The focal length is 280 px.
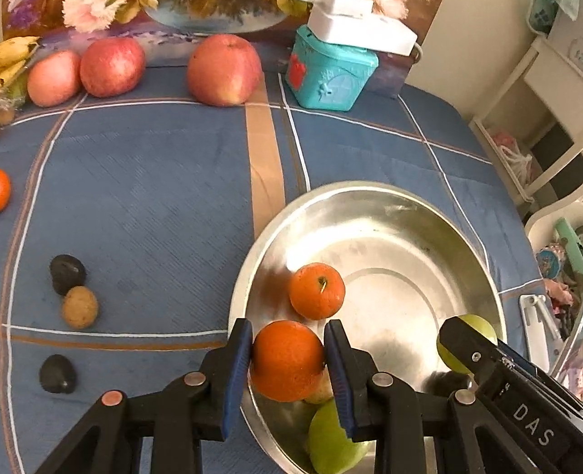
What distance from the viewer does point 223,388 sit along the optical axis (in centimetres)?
7.0

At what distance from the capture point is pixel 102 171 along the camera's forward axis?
182mm

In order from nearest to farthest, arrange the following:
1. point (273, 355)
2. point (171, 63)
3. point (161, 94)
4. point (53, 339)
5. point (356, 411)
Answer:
point (356, 411)
point (273, 355)
point (53, 339)
point (161, 94)
point (171, 63)

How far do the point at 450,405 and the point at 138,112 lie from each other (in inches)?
11.89

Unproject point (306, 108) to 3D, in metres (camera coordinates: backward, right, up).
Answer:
(-0.287, 0.018, 0.142)

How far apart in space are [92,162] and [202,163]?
0.098 meters

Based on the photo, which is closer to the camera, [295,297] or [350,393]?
[350,393]

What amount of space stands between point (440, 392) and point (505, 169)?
1.496 feet

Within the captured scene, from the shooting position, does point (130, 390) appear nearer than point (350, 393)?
No

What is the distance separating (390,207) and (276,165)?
9.8 centimetres

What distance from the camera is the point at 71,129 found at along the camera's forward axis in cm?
19.1

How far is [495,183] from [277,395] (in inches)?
17.73

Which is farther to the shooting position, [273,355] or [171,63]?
[171,63]

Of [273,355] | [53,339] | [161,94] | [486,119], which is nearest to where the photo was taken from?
[273,355]

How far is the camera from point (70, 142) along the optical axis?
7.27 inches

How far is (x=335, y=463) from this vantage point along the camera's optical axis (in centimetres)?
10.7

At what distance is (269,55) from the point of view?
0.964 ft

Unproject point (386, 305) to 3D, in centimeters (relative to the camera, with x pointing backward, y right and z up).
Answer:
(-19.9, 7.3, -5.2)

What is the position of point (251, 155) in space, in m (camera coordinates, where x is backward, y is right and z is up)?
(-0.221, -0.032, 0.067)

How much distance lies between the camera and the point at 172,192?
189 millimetres

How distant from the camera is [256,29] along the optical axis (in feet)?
0.858

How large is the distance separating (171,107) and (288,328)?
0.773 ft

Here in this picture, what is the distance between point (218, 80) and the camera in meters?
0.218
